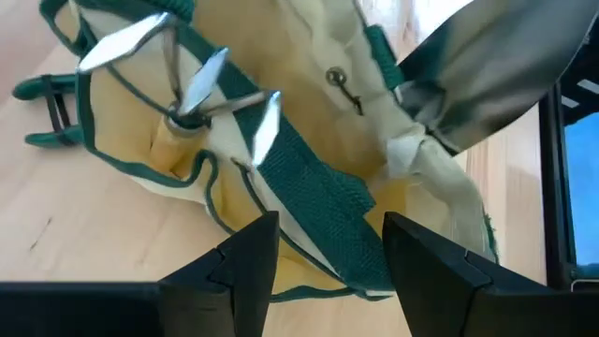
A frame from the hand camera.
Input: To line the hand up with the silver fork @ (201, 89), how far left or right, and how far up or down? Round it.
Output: Shift 2 in left and 2 in up.
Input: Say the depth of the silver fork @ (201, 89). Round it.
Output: Maybe 4 in.
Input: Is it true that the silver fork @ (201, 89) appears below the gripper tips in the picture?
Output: No.
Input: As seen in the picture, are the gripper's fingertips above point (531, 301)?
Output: Yes.
